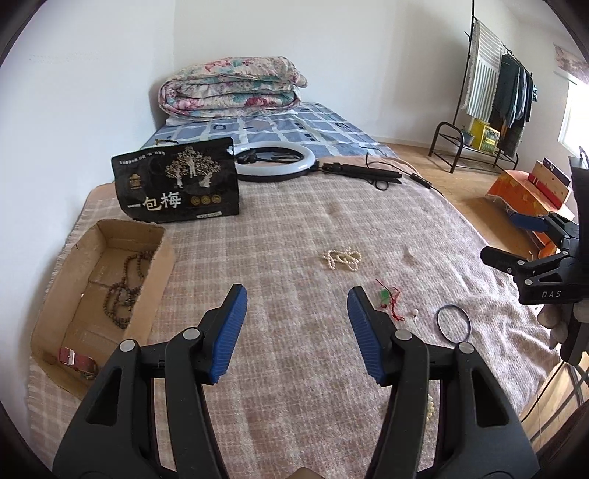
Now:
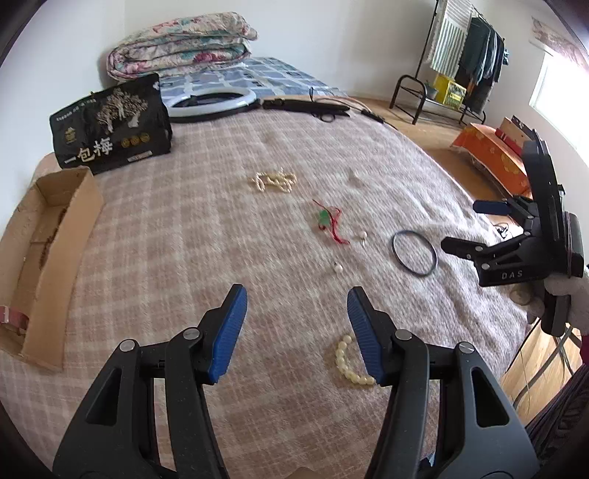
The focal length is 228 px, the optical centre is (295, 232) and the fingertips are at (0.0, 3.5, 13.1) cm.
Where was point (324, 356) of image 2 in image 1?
[380, 410]
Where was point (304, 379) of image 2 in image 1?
[364, 427]
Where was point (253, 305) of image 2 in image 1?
[329, 372]
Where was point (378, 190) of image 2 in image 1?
[428, 267]
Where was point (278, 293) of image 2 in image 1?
[349, 362]
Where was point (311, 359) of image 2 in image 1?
[371, 412]
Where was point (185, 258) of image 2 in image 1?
[269, 329]
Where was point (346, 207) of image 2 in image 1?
[403, 286]
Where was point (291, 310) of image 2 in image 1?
[358, 375]
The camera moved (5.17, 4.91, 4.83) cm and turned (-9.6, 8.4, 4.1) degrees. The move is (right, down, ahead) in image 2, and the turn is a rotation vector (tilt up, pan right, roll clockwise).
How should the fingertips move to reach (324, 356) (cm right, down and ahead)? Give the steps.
Match in image 1: (380, 410)
Lens distortion: too large to triangulate
Depth by eye ≈ 17.5 cm
Right of the camera ≈ 2.6 cm
Down from the camera ≈ 10.8 cm
From the fingertips = (right, down, depth) - fingertips = (2.6, 10.8, 17.5) - (0.0, 3.5, 13.1) = (2.6, 7.3, 4.4) cm
Between the fingers? no
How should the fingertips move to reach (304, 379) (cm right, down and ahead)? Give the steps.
Match in image 1: (364, 427)
Lens distortion: too large to triangulate
Depth by eye ≈ 16.0 cm
Right of the camera ≈ 0.8 cm
Down from the camera ≈ 12.2 cm
From the fingertips = (right, down, depth) - fingertips = (0.8, 12.2, 16.0) - (0.0, 3.5, 13.1) = (0.8, 8.7, 2.9) cm
Between the fingers? no
